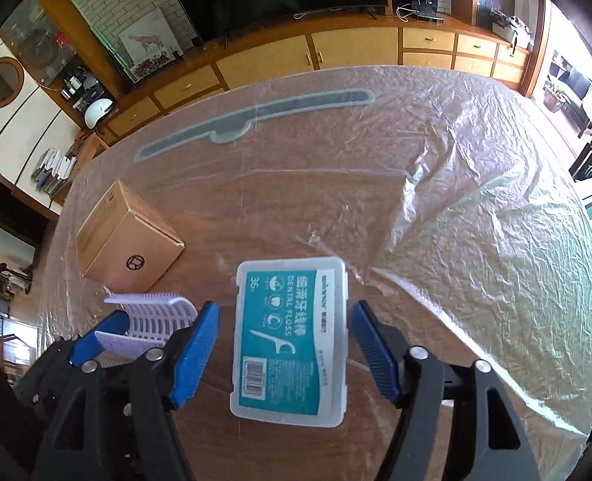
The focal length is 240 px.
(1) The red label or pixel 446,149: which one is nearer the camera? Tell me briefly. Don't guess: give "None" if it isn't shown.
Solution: None
(2) Does the gap between the lens and the grey-green strip located at 256,116 exceed 100 millimetres? Reply YES or NO. Don't guess: give "None" if it isn't shown.
Solution: YES
(3) Can you see the teal label? Reply YES or NO.
Solution: YES
(4) Where in the image do you see the table, and how far from the camera (in millimeters)? Don't guess: give "None" if it isn't shown.
Solution: 475,203, 133 millimetres
(5) what is distance of pixel 195,122 to the camera
Tell me briefly.
Solution: Depth: 235 millimetres.
